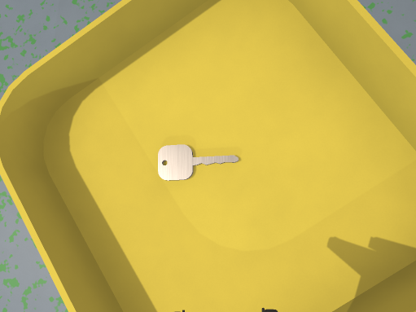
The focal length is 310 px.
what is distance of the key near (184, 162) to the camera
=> 22.7 centimetres
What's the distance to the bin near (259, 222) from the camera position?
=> 21.8 centimetres
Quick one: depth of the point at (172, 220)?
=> 22.5 centimetres
